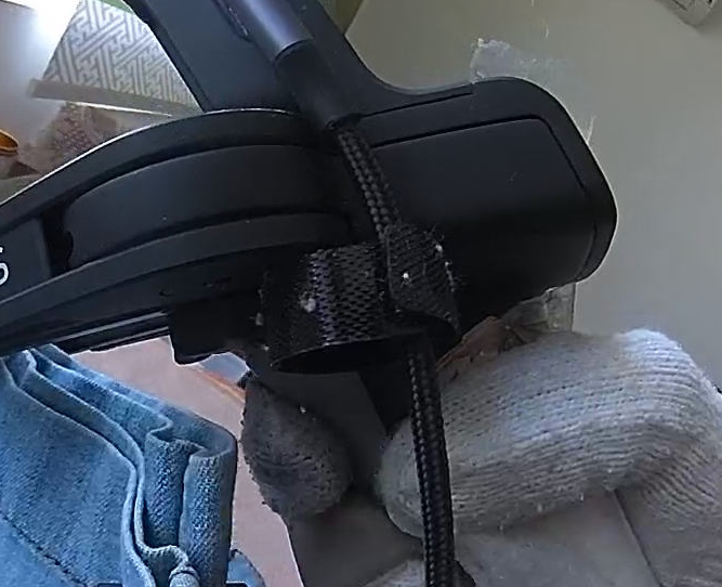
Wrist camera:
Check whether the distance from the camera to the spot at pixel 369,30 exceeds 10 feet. Nope.
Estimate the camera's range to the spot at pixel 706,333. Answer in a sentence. The distance between the camera and the spot at pixel 706,333 comes out to 6.3 feet.
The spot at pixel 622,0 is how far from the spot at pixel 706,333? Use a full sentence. The spot at pixel 622,0 lies at a distance from the spot at pixel 706,333 of about 3.4 feet.
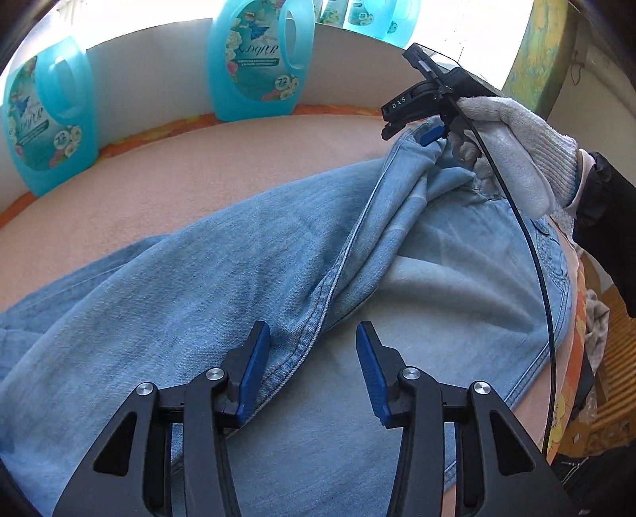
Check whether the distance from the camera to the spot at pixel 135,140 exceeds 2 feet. Nope.
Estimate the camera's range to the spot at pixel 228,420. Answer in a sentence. The distance between the camera and the spot at pixel 228,420 comes out to 0.2 feet.
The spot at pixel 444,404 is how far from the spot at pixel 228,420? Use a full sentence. The spot at pixel 444,404 lies at a distance from the spot at pixel 228,420 of about 0.2 feet.
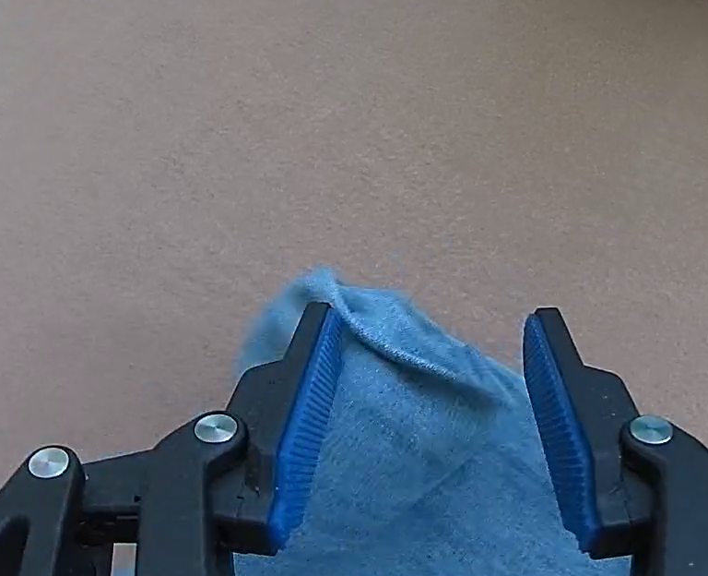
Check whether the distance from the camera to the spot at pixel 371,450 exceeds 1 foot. Nope.
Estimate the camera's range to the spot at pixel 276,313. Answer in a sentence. The distance between the camera and the spot at pixel 276,313 comes out to 0.7 feet.
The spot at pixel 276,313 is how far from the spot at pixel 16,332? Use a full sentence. The spot at pixel 276,313 lies at a distance from the spot at pixel 16,332 of about 0.5 feet.
